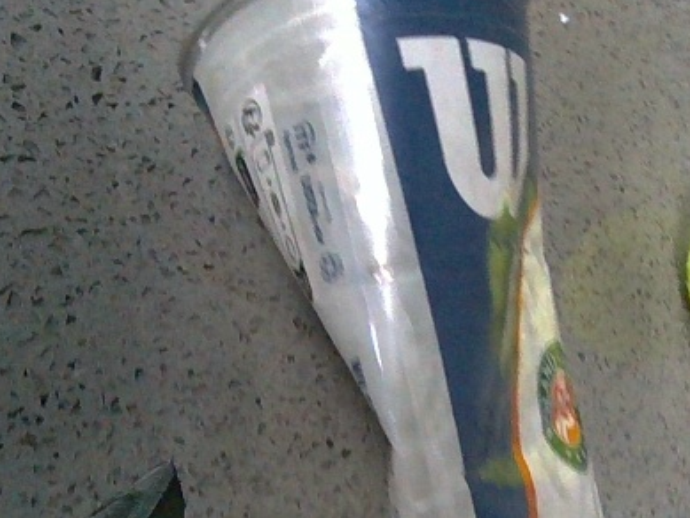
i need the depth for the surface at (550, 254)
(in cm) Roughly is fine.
23 cm
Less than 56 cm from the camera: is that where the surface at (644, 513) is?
Yes
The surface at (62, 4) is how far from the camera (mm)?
163 mm
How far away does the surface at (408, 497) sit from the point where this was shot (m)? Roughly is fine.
0.11 m
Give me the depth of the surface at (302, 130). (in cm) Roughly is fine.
12 cm
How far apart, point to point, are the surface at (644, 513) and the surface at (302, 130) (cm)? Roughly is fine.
20 cm
